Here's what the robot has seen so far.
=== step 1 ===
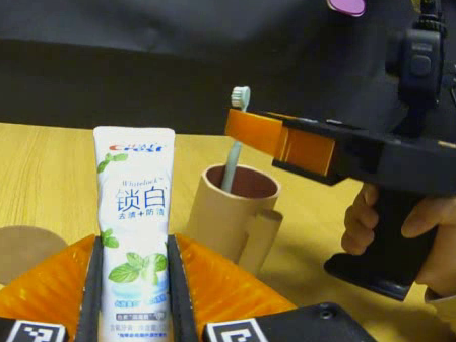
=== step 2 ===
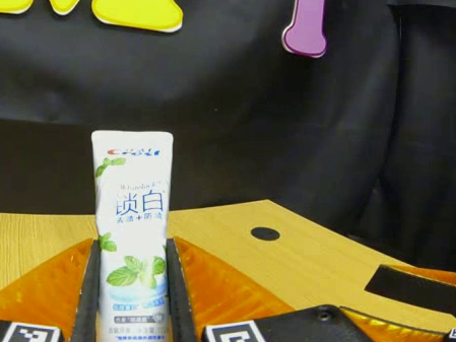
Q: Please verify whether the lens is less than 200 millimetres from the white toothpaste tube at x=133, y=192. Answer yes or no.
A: Yes
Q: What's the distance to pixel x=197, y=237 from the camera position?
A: About 498 millimetres.
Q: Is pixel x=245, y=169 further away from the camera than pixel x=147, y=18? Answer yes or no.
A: Yes
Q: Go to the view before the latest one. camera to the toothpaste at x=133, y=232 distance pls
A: Looks like 128 millimetres.
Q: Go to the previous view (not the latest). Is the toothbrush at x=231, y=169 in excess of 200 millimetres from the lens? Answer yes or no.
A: Yes
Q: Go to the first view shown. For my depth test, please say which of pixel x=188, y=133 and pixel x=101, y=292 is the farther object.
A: Pixel x=188, y=133 is farther.
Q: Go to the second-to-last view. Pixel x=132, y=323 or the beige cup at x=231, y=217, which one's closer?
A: Pixel x=132, y=323 is nearer the lens.
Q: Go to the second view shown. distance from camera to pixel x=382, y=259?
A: Maybe 523 millimetres.
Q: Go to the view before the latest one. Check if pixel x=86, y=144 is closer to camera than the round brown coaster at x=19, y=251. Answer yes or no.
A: No
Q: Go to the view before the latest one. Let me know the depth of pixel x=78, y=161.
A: Approximately 432 millimetres.
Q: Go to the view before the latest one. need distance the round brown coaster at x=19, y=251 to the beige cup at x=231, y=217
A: The distance is about 184 millimetres.
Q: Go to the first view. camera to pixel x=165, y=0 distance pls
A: That's 493 millimetres.
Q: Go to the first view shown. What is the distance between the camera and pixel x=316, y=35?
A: Close to 661 millimetres.
